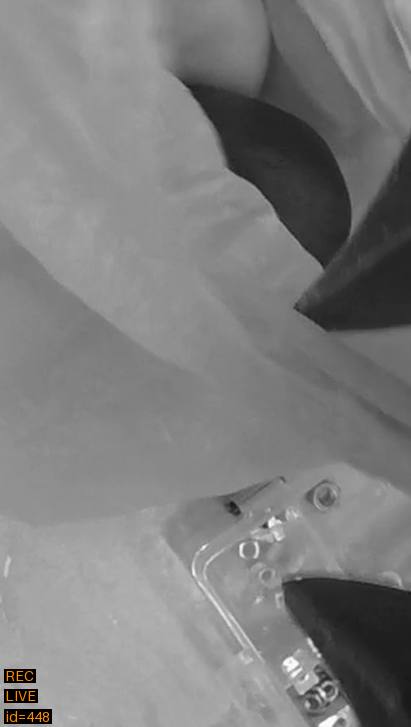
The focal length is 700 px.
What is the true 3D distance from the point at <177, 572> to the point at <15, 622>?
0.074 meters.

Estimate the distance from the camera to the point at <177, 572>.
0.308 meters.

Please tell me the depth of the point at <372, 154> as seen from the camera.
0.331 meters.

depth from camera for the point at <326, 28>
0.272 meters.

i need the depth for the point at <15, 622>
0.293 meters.

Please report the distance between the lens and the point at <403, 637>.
0.103 meters.

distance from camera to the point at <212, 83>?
0.285 meters.

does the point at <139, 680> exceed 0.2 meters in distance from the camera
Yes.

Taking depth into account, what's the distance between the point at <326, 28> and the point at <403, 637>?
0.237 meters.

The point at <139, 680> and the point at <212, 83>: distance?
0.257 meters.

